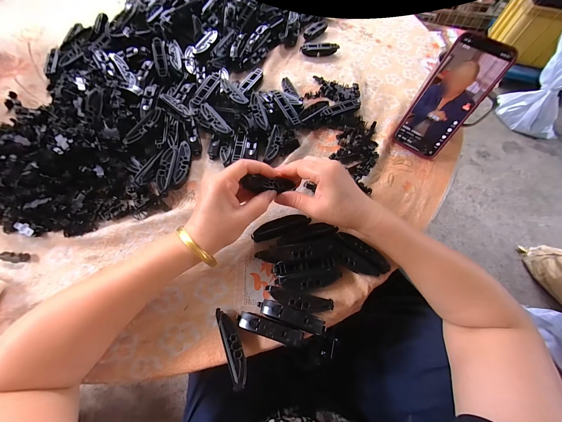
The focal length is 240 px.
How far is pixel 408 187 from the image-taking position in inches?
14.11

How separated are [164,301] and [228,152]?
0.218 m

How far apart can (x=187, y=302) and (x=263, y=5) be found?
564mm

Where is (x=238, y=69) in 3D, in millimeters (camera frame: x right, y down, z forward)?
(-80, -268, 446)

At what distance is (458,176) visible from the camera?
41.27 inches

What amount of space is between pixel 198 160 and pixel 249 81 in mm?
176

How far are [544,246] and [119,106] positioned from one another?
1.317m

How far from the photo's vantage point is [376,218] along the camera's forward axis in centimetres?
26.5

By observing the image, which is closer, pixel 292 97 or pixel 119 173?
pixel 119 173

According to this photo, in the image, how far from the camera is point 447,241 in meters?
0.990

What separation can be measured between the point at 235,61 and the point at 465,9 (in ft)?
5.319

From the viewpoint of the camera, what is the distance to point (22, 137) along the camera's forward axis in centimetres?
31.7

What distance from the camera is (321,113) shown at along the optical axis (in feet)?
1.301

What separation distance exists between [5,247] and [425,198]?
22.27 inches

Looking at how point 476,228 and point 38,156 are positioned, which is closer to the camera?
point 38,156

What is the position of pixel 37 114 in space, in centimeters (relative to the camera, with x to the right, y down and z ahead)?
(-33.6, -13.3, 32.6)

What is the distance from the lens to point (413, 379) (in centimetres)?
32.9

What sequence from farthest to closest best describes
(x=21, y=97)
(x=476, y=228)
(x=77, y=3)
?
(x=476, y=228) > (x=77, y=3) > (x=21, y=97)

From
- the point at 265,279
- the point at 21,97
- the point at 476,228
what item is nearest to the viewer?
the point at 265,279

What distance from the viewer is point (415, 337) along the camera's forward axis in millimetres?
337

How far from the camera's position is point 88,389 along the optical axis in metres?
0.841

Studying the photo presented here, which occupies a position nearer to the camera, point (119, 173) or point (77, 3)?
point (119, 173)

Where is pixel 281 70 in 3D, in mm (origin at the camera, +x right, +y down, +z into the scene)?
(0, -273, 459)
